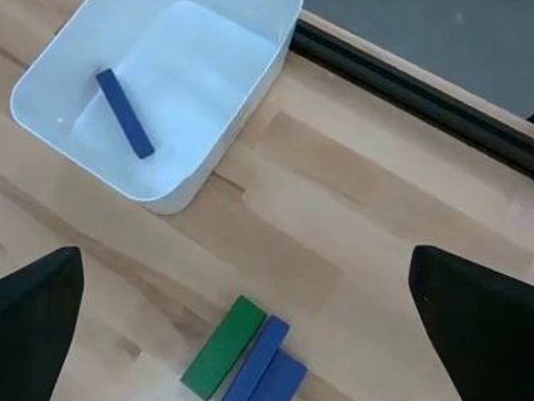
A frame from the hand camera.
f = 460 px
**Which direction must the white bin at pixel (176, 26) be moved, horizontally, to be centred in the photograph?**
Right.

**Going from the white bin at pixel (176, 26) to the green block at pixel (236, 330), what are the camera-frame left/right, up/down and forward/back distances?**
4.9cm to the right, then 24.6cm down, then 8.3cm back.

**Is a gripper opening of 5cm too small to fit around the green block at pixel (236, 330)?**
No.

